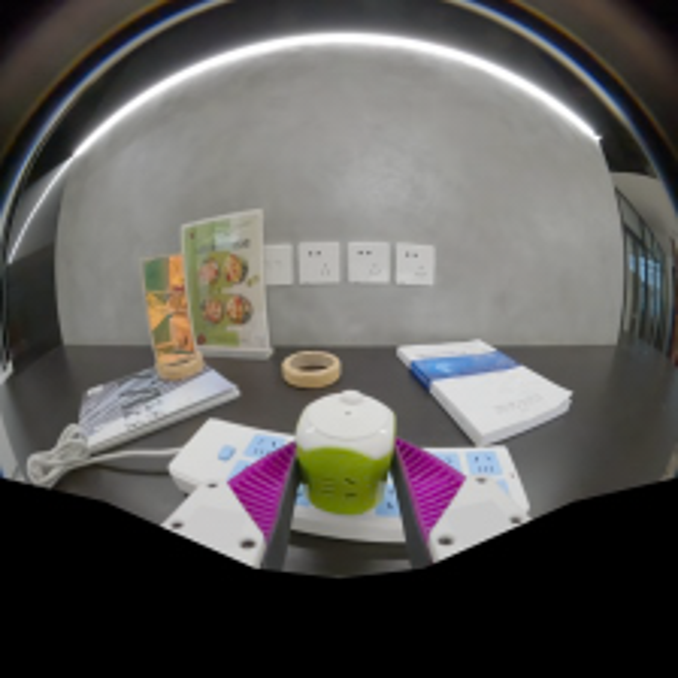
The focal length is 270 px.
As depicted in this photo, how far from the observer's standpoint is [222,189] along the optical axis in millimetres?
497

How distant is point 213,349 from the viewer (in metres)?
0.557

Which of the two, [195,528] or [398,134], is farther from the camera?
[398,134]

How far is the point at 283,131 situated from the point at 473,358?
0.643 m

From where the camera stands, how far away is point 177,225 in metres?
0.519

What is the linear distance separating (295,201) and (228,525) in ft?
1.864

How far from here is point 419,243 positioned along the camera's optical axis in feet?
1.723

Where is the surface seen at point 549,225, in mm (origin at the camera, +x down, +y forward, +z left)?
(-304, 485, -565)

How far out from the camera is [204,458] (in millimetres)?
208

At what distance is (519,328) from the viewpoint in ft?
1.876

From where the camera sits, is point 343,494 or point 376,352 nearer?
point 343,494

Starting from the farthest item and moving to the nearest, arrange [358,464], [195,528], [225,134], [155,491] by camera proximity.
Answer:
[225,134]
[155,491]
[358,464]
[195,528]

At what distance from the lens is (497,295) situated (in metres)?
0.550

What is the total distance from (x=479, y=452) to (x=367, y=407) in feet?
0.528

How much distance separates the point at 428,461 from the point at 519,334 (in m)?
0.625

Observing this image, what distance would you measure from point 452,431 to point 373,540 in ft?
0.613

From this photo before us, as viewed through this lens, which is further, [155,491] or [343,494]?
[155,491]

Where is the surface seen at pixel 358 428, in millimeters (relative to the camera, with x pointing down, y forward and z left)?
(46, 129, -10)

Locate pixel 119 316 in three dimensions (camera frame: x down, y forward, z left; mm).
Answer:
(-67, 590, 669)

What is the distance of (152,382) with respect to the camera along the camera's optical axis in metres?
0.396

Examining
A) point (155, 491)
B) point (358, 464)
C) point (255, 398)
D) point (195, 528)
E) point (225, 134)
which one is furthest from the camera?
point (225, 134)

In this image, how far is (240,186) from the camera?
496mm

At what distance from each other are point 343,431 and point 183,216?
0.645 meters
